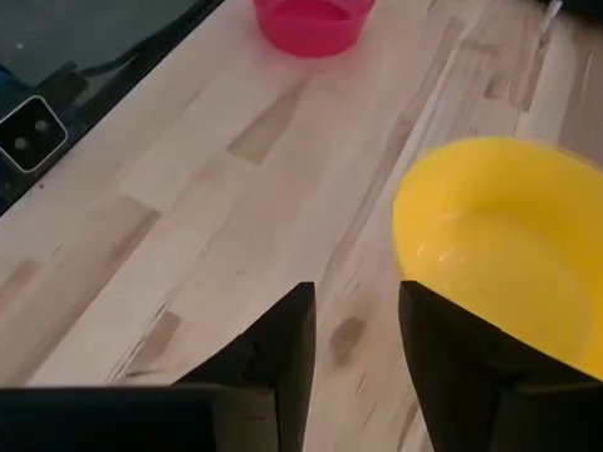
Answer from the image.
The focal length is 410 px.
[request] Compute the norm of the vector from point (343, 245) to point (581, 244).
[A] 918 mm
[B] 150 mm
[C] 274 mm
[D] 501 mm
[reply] B
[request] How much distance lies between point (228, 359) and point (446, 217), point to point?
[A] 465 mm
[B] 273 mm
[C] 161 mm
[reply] C
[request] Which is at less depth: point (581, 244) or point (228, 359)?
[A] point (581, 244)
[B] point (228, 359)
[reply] B
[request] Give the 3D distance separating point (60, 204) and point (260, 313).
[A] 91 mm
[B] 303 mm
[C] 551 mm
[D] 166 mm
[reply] D
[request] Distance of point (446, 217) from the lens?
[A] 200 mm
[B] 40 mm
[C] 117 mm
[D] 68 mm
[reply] A
